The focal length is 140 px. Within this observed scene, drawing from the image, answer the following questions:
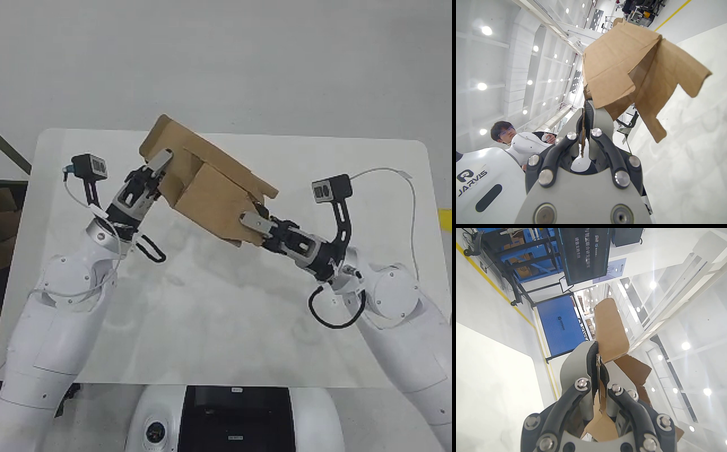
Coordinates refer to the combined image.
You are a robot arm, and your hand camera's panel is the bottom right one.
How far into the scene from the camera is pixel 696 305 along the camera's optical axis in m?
4.106

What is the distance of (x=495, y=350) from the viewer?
44.2cm

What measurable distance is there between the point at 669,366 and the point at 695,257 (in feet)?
12.761

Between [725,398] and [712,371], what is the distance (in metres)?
0.837

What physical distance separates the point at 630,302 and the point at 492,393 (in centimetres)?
603.6

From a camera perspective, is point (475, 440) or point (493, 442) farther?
point (493, 442)

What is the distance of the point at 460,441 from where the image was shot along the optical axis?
0.732 ft

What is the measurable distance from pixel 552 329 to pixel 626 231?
2619mm

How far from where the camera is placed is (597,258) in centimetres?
229.5

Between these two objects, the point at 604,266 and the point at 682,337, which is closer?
the point at 604,266

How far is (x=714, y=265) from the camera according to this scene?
10.874 feet

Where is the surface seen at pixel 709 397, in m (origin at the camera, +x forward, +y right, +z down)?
(3.861, 3.842, 1.839)

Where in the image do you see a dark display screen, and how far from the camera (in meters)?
[582,240], 1.956 meters

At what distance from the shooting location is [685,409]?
4701mm

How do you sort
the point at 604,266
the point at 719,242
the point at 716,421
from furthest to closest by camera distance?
the point at 716,421, the point at 719,242, the point at 604,266

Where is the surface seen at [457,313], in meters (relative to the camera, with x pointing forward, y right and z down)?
(1.100, -1.078, -0.213)

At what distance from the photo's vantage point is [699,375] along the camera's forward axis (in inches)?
164.51

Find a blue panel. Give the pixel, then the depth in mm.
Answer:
(556, 326), 3376 mm

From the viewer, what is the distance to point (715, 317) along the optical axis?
3.617 metres
